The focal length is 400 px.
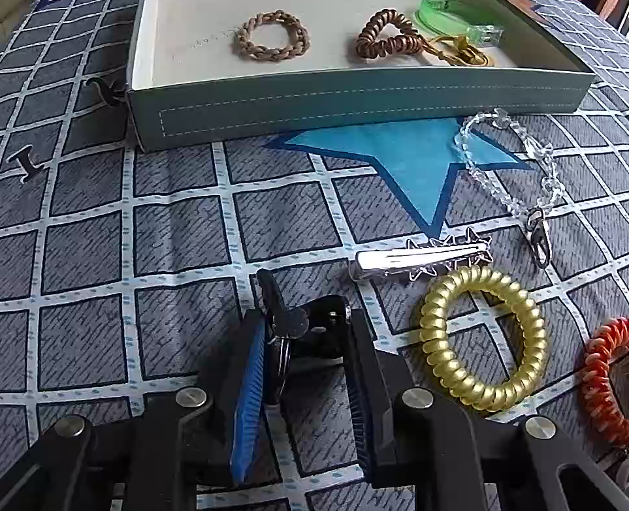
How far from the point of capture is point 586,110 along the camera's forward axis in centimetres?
24.3

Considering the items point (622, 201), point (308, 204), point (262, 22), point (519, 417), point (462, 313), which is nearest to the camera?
point (519, 417)

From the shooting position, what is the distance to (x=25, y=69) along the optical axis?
0.707 ft

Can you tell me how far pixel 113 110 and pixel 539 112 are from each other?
0.865 feet

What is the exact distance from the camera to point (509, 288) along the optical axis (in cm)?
14.3

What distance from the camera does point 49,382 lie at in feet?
0.377

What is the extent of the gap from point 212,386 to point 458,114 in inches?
7.60

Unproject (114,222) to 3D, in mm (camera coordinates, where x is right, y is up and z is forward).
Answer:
(-82, 12, 152)

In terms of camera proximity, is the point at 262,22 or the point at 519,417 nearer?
the point at 519,417

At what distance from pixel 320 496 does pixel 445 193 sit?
0.445 ft

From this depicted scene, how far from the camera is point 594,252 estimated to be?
0.544ft

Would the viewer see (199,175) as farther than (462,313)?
Yes

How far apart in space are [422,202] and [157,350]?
4.85 inches

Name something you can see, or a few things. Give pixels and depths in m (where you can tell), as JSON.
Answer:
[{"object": "silver hair clip", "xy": [422, 262], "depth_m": 0.149}, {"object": "brown coil", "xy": [387, 36]}, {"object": "green band", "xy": [452, 14]}, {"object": "small black clip", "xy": [311, 327], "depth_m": 0.120}, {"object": "gold coil bracelet", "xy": [481, 340]}, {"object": "teal box", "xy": [354, 98], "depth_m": 0.179}]

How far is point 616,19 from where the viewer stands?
0.815 meters

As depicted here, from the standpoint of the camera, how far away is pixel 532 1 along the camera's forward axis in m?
0.389

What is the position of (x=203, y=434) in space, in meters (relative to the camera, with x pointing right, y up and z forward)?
(-0.021, -0.036, 0.072)

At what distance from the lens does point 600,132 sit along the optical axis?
0.750 ft
